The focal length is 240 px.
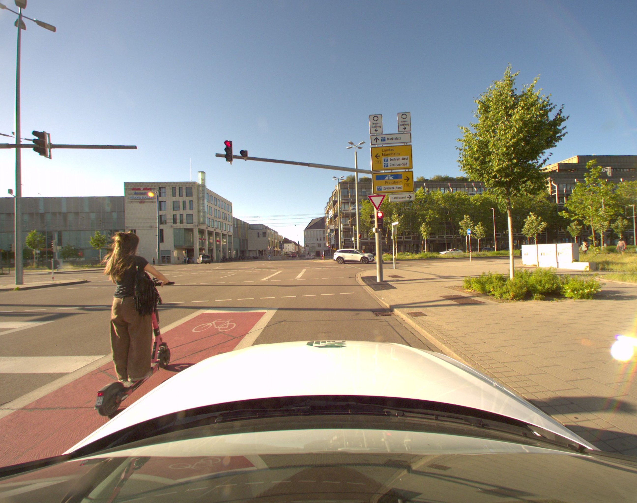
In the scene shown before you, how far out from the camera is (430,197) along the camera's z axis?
5707cm

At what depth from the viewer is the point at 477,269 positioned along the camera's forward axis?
47.6ft

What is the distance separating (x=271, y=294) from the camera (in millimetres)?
8568

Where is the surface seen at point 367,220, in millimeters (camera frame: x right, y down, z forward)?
(10657, -7094, 57209)

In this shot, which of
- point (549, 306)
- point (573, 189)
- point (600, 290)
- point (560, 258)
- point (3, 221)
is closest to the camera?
point (549, 306)

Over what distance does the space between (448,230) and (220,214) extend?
71103 millimetres

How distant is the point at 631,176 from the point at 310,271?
4426 inches

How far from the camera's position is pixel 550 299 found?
5.79 m

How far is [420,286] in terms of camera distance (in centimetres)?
911

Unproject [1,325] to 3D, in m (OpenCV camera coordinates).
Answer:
(-7.03, 1.62, 5.21)

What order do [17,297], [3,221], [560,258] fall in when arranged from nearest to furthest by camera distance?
[17,297] < [560,258] < [3,221]

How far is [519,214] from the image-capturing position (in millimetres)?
60070

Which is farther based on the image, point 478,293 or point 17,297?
point 17,297

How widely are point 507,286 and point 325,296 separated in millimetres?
5095

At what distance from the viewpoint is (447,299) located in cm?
662

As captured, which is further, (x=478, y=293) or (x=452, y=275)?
(x=452, y=275)

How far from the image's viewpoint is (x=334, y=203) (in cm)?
7250

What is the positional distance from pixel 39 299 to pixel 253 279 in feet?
25.8

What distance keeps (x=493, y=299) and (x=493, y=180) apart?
3516mm

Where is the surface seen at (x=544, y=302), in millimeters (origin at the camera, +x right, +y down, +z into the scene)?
(5212, 1230, 5614)

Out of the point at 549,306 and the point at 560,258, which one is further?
the point at 560,258

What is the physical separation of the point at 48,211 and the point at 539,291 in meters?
91.2

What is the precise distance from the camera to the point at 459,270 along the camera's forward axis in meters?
14.7
